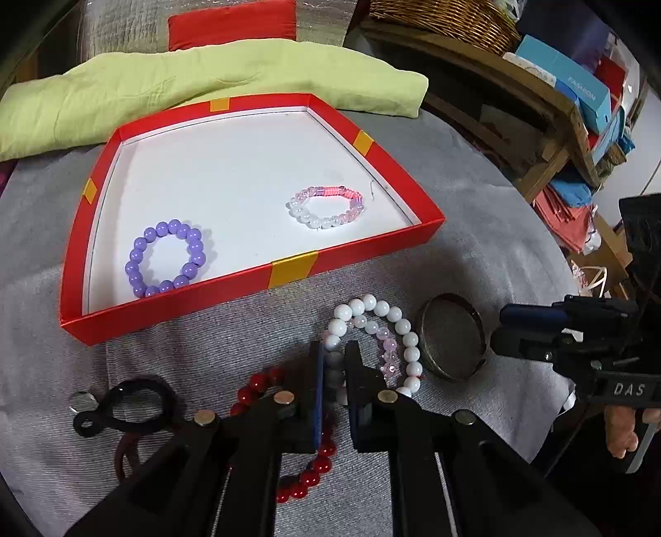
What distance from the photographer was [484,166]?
1.293ft

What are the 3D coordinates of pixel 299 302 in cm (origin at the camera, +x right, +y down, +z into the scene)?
(-1.8, 1.1, 14.6)

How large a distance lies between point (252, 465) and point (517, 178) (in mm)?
865

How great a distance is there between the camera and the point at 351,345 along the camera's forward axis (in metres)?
0.119

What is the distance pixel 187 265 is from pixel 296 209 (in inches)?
3.38

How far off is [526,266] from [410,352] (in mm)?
221

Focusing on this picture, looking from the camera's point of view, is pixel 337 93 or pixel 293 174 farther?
pixel 337 93

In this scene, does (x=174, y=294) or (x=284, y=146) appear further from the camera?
(x=284, y=146)

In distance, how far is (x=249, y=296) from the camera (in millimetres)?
141

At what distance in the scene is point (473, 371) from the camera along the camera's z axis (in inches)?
5.78

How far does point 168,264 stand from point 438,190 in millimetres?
283

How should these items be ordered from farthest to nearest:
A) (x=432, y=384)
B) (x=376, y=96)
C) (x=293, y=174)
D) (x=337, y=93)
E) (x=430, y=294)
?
(x=376, y=96)
(x=337, y=93)
(x=293, y=174)
(x=430, y=294)
(x=432, y=384)

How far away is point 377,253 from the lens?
6.77 inches

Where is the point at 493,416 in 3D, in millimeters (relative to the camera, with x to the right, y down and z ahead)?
(116, 94, 134)

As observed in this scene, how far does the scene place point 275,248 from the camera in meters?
0.160

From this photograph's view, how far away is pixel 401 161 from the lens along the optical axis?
0.282m

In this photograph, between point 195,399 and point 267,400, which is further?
point 195,399

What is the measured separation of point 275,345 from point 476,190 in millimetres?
342

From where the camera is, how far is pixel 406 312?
15.9 cm

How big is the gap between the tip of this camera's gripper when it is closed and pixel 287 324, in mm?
27

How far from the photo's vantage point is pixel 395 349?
14.1cm

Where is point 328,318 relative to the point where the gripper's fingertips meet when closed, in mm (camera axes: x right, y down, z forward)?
(-1, -15, 15)

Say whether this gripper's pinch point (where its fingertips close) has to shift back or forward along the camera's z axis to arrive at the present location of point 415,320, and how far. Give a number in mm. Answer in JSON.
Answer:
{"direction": "forward", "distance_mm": 27}

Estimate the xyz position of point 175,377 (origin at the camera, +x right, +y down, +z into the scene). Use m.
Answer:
(-0.080, 0.048, 0.107)

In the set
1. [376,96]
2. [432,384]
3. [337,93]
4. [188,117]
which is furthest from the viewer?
[376,96]

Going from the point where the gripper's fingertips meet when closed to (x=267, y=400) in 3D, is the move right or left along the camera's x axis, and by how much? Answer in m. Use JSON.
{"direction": "left", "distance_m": 0.021}

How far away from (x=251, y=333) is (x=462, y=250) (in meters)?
0.192
